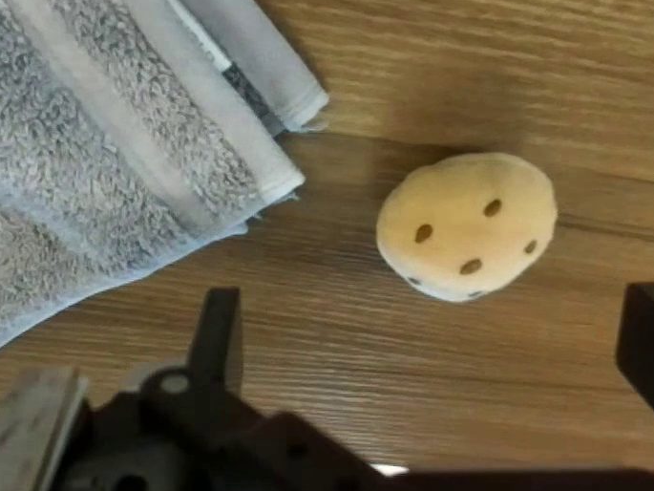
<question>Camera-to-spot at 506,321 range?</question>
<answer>roughly 27.2 cm</answer>
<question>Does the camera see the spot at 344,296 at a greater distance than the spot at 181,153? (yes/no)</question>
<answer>yes</answer>
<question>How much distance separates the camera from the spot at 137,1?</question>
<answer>roughly 18.0 cm</answer>
